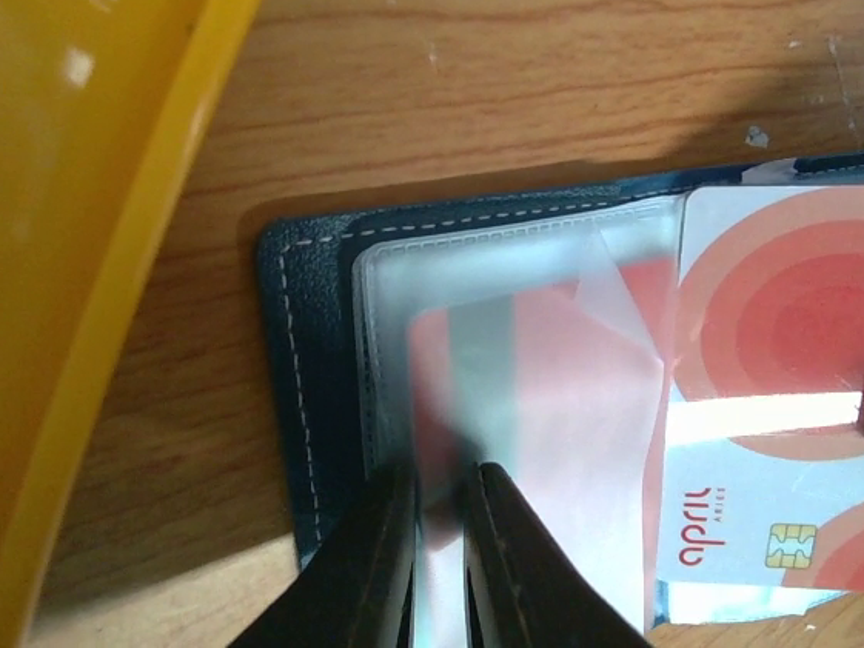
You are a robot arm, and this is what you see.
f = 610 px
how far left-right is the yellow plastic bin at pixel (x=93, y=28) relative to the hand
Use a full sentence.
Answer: The left/right displacement of the yellow plastic bin at pixel (x=93, y=28) relative to the tool tip is 0.039m to the left.
